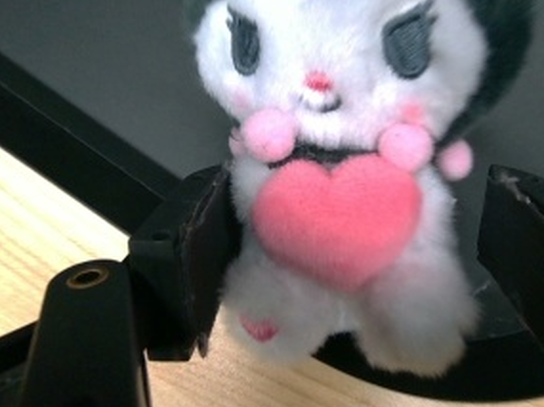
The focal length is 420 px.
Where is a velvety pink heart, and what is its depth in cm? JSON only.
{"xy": [336, 216], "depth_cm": 7.9}
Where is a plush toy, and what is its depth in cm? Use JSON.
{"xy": [361, 42], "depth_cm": 7.9}
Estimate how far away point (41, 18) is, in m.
0.124
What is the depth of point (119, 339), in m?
0.053
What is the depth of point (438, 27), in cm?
7.8
